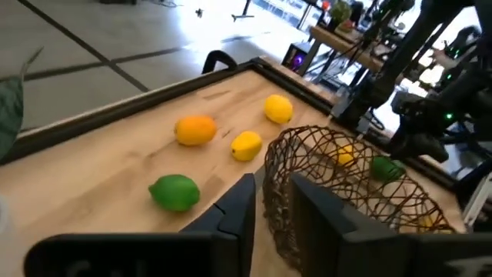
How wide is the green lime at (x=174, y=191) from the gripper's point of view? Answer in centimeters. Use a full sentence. A gripper closing on the green lime at (x=174, y=191) needs an opening of about 5.3 cm.
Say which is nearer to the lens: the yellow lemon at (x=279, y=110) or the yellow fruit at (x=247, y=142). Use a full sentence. Of the yellow lemon at (x=279, y=110) and the yellow fruit at (x=247, y=142), the lower depth value goes to the yellow fruit.
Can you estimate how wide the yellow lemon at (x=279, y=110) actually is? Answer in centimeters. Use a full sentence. Width-wise, the yellow lemon at (x=279, y=110) comes in at 6.9 cm.
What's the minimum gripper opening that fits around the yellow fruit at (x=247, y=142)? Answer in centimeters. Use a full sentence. To fit around the yellow fruit at (x=247, y=142), the fingers should spread 6.7 cm.
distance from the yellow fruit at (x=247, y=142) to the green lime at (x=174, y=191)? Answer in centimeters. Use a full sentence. The segment joining the yellow fruit at (x=247, y=142) and the green lime at (x=174, y=191) has a length of 18.4 cm.
